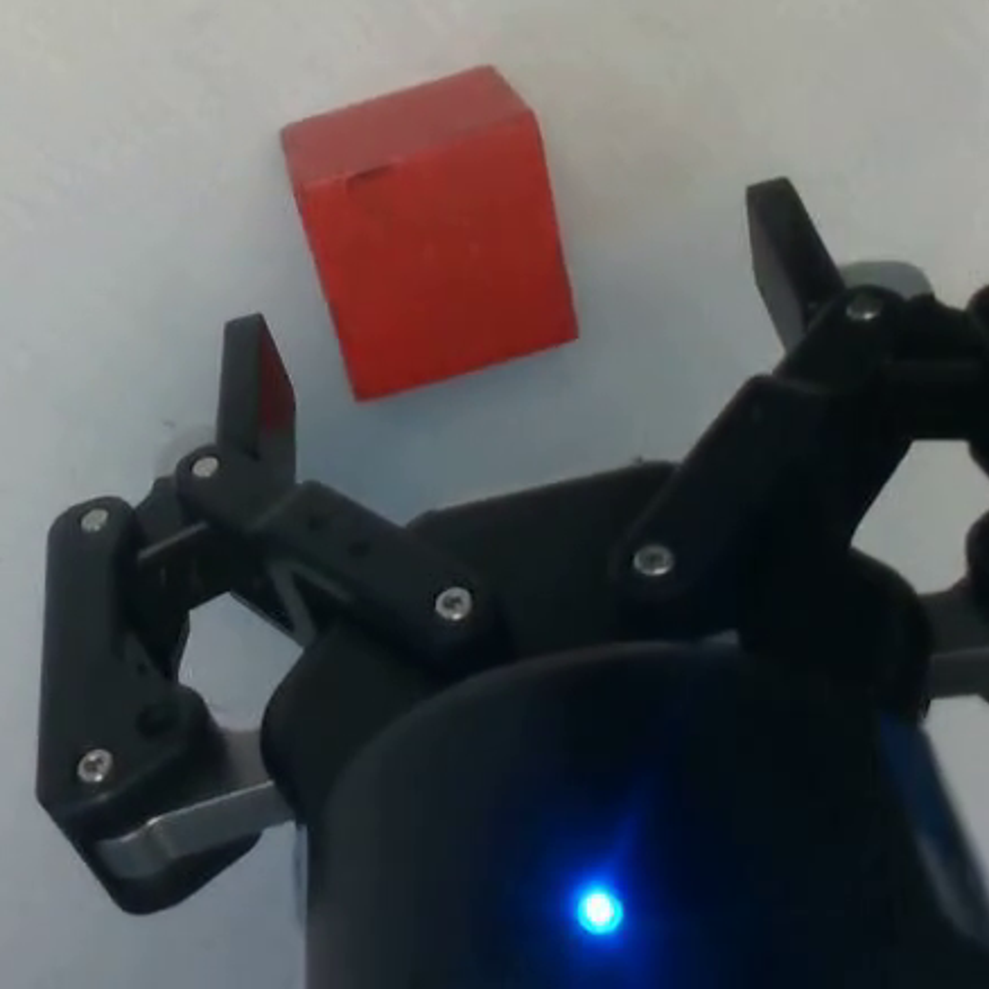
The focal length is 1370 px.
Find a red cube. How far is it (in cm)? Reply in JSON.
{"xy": [430, 226], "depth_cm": 27.5}
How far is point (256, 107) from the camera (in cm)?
30.8
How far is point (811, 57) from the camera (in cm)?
31.7
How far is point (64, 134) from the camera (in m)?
0.307
